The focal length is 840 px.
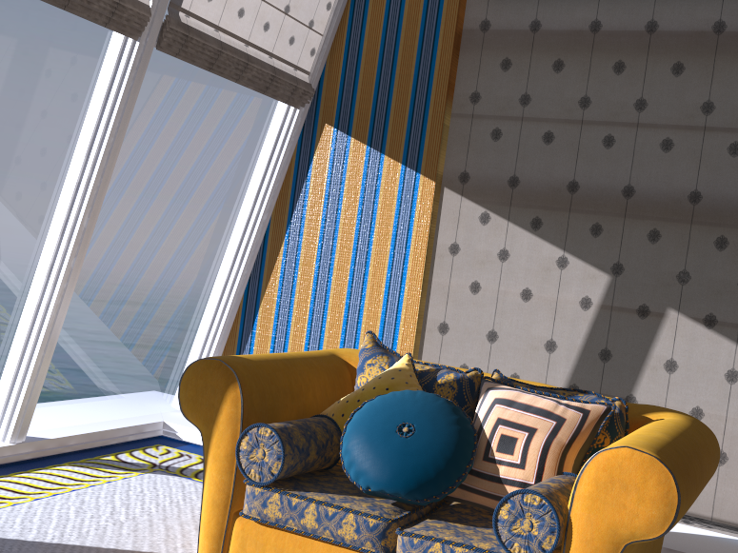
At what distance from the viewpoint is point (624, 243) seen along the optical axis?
4.53 meters

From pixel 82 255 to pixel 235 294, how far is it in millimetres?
1382

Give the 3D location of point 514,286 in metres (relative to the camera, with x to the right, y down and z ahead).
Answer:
(0.84, 0.06, 4.81)

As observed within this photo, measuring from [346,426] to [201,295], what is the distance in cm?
2802

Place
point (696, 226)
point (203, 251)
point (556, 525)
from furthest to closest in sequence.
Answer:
point (203, 251)
point (696, 226)
point (556, 525)

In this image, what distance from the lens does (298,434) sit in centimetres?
304

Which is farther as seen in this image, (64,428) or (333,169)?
(333,169)

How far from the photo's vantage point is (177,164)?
29310 mm

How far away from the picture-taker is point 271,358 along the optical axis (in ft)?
11.1

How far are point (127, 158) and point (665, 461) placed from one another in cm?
2762

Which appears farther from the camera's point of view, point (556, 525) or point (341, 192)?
point (341, 192)

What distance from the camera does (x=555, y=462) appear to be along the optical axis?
281 cm

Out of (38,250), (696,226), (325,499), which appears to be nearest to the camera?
(325,499)

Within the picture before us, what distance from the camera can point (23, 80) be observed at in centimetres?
2594

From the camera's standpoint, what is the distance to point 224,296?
5576mm

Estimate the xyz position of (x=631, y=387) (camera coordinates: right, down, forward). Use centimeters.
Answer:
(142, 60, 447)

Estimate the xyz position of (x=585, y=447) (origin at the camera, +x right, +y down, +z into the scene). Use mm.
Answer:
(753, 598, 2898)

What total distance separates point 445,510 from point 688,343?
6.64 feet

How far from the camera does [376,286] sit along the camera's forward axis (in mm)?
5183

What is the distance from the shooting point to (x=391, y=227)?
515 centimetres

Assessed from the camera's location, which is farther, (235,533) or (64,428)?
(64,428)

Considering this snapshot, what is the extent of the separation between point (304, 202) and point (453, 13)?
1.49m

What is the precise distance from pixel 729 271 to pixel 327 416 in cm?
233
